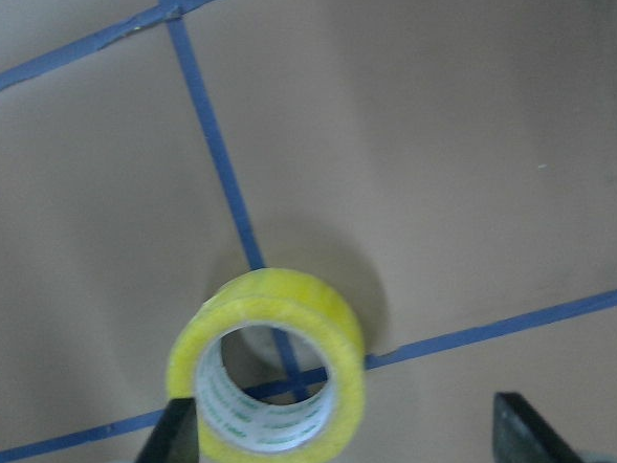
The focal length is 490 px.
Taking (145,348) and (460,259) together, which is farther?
(145,348)

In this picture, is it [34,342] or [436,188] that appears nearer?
[436,188]

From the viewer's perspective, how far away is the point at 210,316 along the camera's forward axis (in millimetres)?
264

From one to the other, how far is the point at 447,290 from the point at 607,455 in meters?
0.15

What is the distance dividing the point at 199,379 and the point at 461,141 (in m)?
0.20

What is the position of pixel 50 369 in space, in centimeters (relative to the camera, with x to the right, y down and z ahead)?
(-18.2, 9.8, 34.3)

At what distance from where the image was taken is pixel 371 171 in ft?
0.95

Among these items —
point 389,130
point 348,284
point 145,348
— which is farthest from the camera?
point 145,348

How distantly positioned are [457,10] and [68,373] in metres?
0.34

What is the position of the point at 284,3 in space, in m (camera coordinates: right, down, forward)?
(-0.014, -0.129, 0.274)

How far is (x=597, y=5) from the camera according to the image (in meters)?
0.26

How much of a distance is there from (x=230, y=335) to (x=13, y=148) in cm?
18.5

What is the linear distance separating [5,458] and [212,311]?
239 mm

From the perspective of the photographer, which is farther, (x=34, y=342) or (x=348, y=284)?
(x=34, y=342)

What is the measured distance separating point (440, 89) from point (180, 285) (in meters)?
0.20

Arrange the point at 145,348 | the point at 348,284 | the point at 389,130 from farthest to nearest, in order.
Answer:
the point at 145,348 > the point at 348,284 > the point at 389,130

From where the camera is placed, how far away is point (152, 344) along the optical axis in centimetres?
33.0

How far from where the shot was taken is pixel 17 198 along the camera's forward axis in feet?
1.04

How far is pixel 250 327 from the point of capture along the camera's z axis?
320 mm

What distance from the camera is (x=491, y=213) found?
0.29 metres

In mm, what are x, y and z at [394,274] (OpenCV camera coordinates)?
(53, 27, 303)

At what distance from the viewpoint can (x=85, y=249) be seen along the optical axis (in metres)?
0.32

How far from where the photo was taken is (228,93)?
0.29 meters
